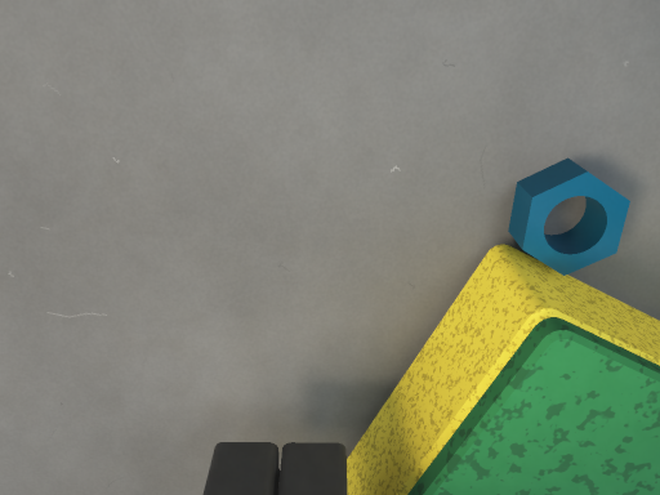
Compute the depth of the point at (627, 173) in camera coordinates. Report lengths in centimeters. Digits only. 12.3
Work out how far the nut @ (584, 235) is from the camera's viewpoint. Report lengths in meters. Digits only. 0.123
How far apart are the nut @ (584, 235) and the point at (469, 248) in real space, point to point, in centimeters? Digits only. 2.3
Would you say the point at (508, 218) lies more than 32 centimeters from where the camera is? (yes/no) No
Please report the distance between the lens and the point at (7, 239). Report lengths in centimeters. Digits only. 12.7
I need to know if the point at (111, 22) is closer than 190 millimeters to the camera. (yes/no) Yes
